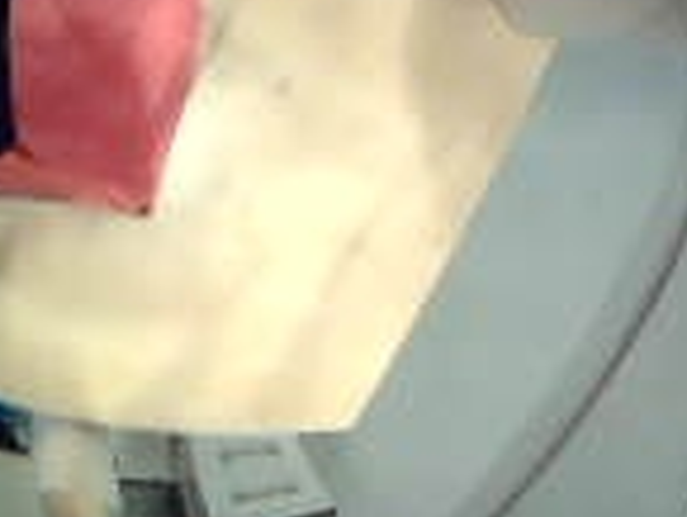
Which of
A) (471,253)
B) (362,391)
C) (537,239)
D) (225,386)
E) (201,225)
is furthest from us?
(471,253)

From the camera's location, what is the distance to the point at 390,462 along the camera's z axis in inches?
38.60

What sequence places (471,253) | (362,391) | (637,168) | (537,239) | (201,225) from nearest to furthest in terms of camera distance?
(201,225)
(362,391)
(637,168)
(537,239)
(471,253)

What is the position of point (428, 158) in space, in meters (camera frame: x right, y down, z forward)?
(0.082, -0.097, 0.331)

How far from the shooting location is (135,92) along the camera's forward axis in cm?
12.4

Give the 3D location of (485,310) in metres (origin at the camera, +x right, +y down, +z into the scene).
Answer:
(0.340, 0.135, 0.824)

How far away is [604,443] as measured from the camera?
0.563 meters

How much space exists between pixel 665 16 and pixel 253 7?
0.298m

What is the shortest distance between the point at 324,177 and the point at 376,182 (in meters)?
0.052

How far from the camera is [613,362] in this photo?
57.8 cm

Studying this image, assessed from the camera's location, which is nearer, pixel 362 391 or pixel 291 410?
pixel 291 410

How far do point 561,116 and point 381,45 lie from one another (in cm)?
69.8

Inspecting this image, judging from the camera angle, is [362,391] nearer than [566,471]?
Yes

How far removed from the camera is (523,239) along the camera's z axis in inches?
30.13

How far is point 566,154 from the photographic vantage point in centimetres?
69.7

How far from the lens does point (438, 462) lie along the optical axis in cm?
86.0

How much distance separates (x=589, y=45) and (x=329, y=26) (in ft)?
2.741

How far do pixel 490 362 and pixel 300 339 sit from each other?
597 mm

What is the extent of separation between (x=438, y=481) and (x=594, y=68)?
1133 millimetres

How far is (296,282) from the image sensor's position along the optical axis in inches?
13.16

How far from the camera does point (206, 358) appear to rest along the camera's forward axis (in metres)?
0.330

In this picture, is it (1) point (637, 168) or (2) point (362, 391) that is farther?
(1) point (637, 168)

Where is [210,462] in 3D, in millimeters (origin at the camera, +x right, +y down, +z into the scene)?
(-431, 643, 1047)
